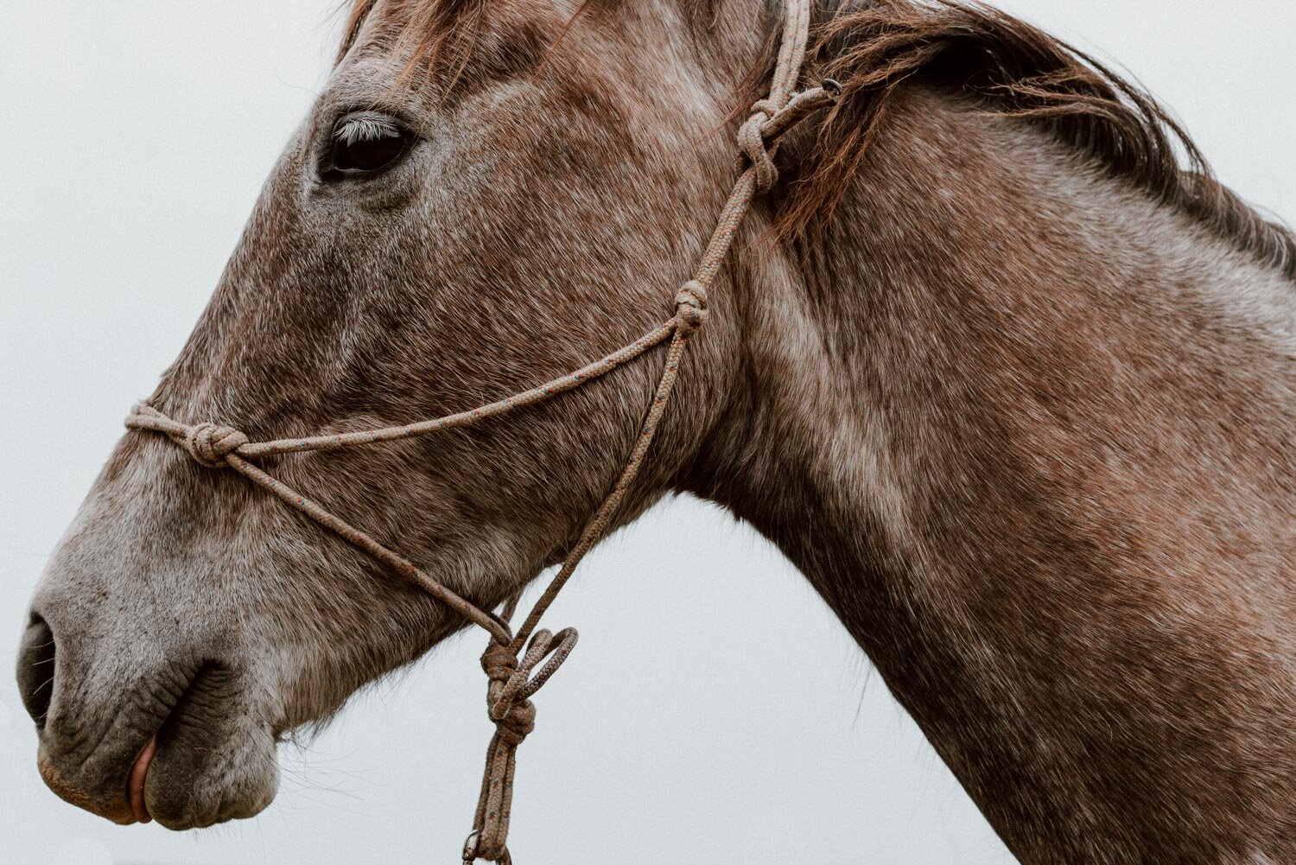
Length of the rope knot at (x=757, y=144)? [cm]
5.0
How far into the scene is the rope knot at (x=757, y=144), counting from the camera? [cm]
80.2
